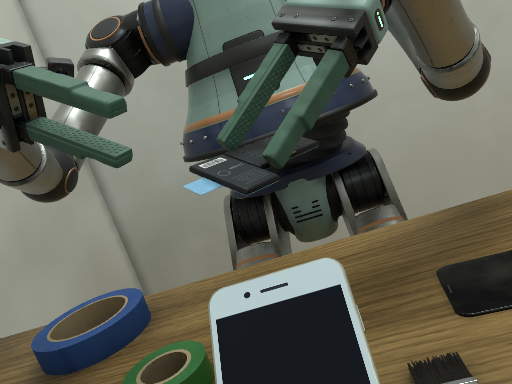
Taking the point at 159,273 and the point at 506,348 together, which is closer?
the point at 506,348

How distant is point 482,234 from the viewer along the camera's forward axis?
0.390 metres

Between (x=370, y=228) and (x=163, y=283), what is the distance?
106.0 centimetres

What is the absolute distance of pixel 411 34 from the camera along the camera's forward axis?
19.59 inches

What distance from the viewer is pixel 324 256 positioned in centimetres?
46.3

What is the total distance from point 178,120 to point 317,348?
4.786ft

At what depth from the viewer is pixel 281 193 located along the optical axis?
0.953 meters

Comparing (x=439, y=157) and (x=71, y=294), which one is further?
(x=439, y=157)

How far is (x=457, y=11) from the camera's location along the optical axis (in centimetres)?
47.2

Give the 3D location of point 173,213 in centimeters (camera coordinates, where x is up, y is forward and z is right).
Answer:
(-7.9, 166.9, -30.3)

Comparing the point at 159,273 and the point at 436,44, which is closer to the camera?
the point at 436,44

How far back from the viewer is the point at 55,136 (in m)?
0.352

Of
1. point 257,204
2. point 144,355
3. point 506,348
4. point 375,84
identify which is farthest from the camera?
point 375,84

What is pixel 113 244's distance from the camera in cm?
165.0

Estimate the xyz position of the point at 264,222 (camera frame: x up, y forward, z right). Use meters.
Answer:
(-0.067, 1.000, 0.019)

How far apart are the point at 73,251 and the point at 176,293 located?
1.018 m

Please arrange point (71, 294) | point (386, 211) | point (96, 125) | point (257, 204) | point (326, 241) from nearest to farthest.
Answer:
point (96, 125) → point (386, 211) → point (257, 204) → point (71, 294) → point (326, 241)

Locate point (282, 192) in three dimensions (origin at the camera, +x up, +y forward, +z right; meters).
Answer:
(-0.001, 0.948, 0.055)

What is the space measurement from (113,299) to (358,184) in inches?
24.23

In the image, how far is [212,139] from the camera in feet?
2.567

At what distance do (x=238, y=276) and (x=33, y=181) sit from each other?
31.5 cm

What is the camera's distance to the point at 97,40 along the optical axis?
801 mm

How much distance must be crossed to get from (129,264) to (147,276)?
0.083 m
